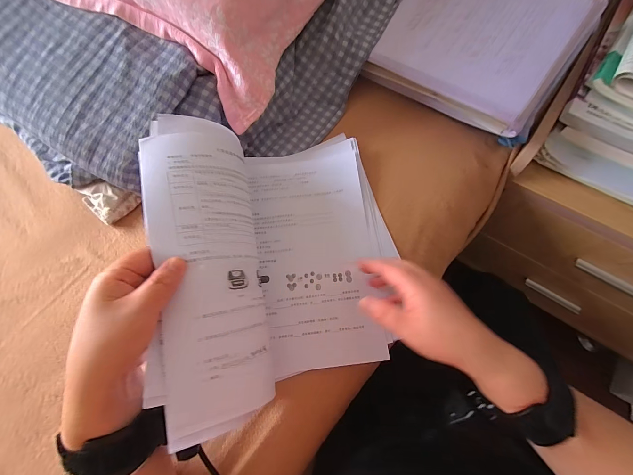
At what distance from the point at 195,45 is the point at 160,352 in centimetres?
35.0

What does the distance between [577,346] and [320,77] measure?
0.932 m

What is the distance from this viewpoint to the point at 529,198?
44.8 cm

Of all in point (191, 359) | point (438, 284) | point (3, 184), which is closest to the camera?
point (191, 359)

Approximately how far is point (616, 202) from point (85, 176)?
0.762m

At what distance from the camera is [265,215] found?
37.5 cm

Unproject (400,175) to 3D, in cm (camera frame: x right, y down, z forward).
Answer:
(12.0, -8.8, 39.5)

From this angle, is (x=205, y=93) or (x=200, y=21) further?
(x=205, y=93)

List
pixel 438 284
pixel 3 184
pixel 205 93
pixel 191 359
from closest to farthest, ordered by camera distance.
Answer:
pixel 191 359 → pixel 438 284 → pixel 205 93 → pixel 3 184

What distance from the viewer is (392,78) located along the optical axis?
1.375 ft

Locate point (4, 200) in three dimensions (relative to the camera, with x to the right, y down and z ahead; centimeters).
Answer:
(-48.5, -5.8, 43.0)

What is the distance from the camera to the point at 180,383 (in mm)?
225

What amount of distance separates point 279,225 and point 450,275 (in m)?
0.550

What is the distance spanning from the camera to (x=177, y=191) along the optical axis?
266 mm

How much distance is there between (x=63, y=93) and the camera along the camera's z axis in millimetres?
334

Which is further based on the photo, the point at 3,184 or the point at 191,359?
the point at 3,184

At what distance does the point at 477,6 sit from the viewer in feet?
1.320

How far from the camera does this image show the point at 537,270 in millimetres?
590

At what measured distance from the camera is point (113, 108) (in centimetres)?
33.6

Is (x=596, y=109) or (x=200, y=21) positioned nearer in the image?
(x=200, y=21)

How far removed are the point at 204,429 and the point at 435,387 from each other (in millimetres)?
257

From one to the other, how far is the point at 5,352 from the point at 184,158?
34.6 cm

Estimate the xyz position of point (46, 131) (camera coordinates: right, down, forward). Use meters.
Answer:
(-0.333, -0.131, 0.343)
